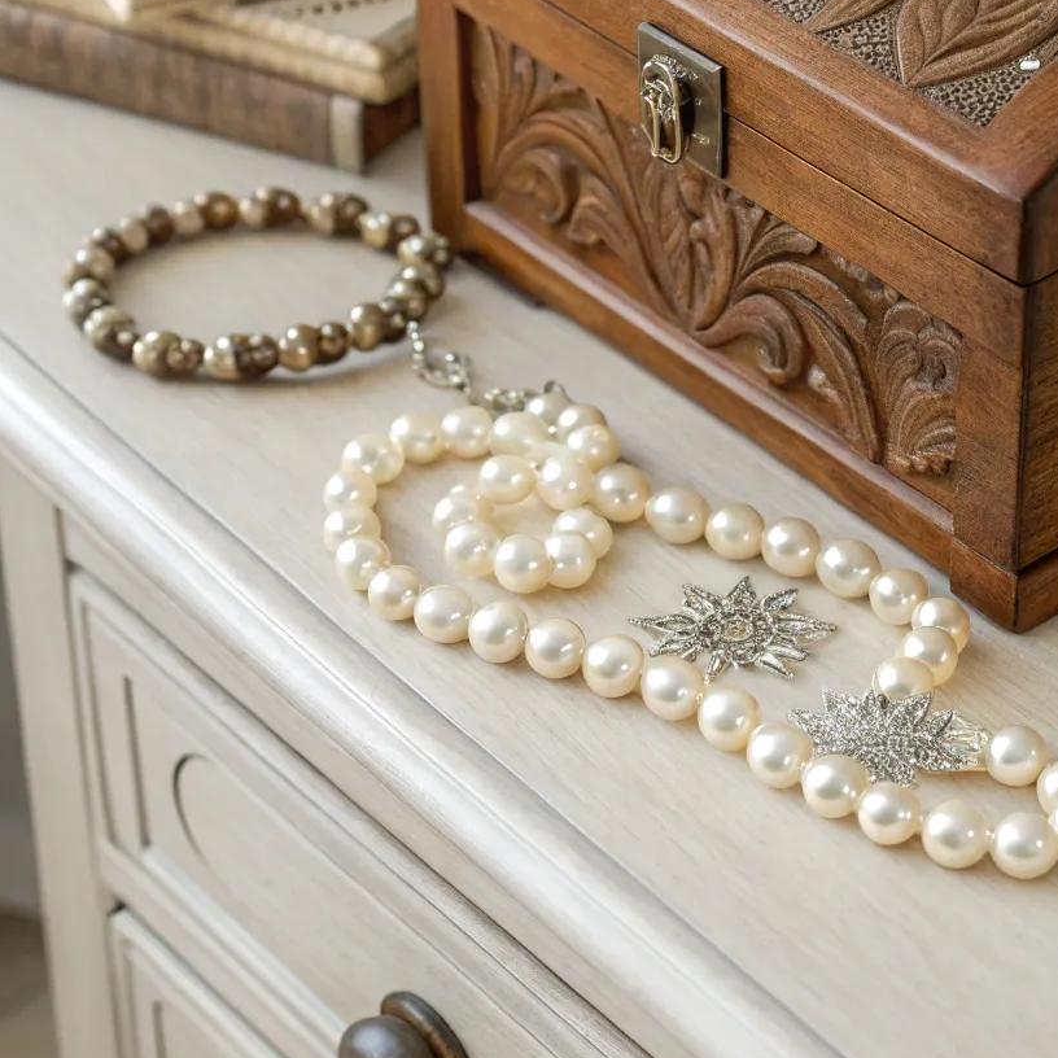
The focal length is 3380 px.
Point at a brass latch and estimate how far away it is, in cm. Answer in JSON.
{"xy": [680, 101], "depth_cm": 63.9}
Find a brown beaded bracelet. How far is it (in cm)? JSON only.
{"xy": [254, 346], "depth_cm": 68.7}
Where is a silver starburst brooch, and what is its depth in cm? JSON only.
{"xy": [735, 629], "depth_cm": 63.1}
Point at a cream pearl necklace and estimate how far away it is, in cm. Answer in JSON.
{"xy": [705, 629], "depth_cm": 63.1}
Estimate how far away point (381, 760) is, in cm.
61.3
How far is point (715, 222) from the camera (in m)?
0.66
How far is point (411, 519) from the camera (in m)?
0.66
